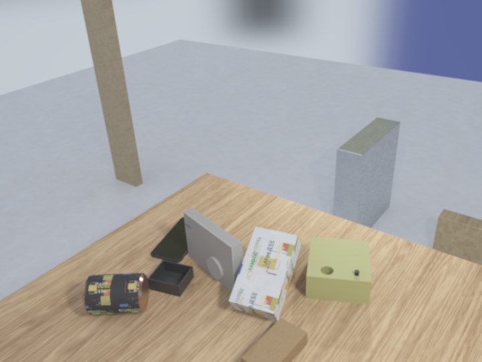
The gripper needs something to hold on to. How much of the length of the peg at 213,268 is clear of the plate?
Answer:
0.6 centimeters
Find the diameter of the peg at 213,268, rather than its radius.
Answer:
5.0 centimeters
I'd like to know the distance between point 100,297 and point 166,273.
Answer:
16.7 centimeters
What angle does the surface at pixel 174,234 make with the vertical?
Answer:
90 deg
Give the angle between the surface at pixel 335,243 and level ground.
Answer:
0 deg
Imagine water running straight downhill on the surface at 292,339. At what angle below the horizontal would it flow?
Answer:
0 deg
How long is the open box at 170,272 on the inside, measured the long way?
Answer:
6.6 centimeters
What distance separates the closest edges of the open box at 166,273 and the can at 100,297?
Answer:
1.1 centimeters
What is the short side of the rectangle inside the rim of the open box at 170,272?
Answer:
5.9 centimeters
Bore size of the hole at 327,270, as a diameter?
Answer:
2.5 centimeters
